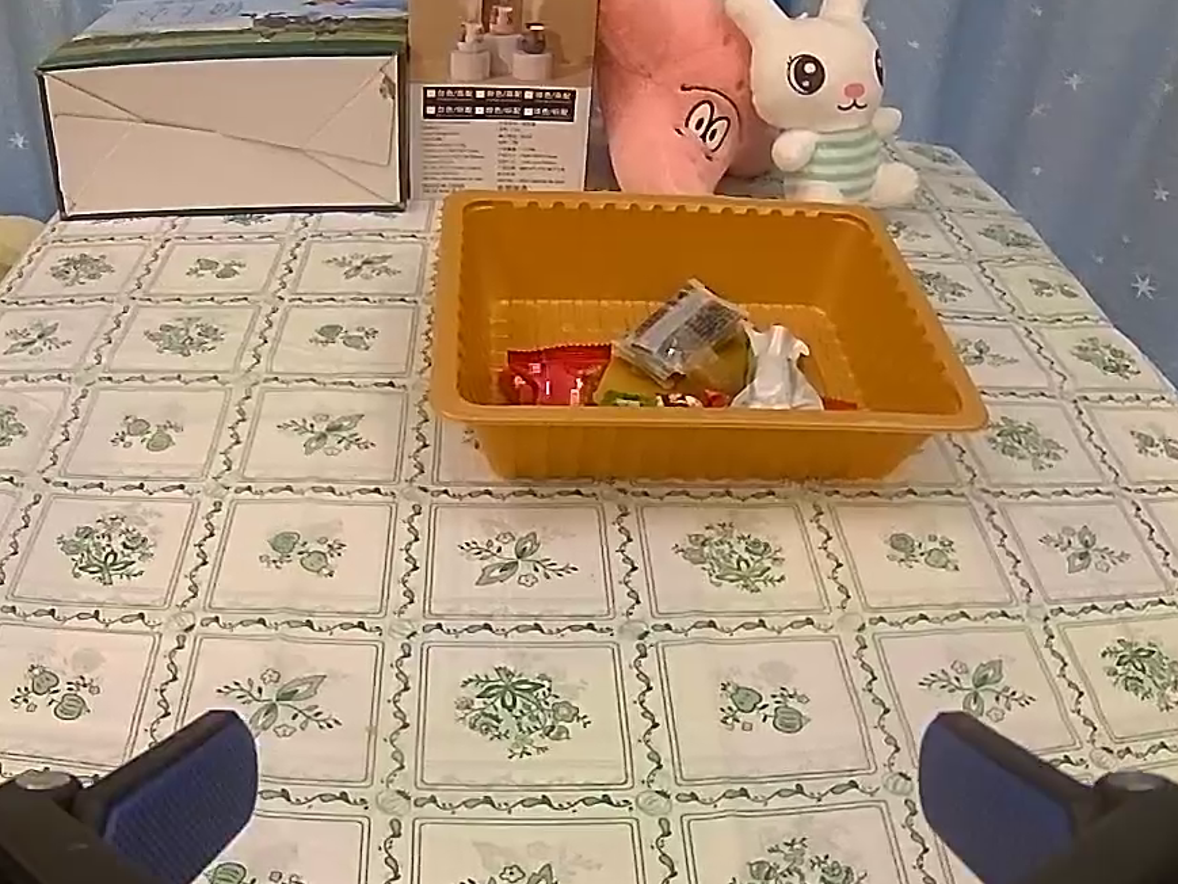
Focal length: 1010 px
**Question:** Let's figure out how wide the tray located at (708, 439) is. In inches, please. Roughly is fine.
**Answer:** 11

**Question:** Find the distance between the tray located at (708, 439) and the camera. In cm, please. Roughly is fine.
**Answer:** 48

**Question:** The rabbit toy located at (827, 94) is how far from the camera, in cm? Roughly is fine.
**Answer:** 68

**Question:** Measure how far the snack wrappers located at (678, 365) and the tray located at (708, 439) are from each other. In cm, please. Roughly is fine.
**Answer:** 8

